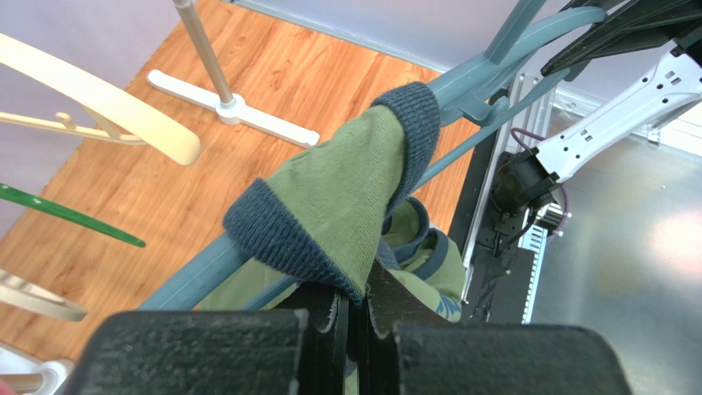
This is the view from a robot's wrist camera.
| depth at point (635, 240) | 63.9 centimeters |
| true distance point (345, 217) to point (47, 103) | 72.9 centimeters |
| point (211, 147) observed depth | 68.0 centimeters |
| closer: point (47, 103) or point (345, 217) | point (345, 217) |
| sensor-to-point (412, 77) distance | 76.4 centimeters |
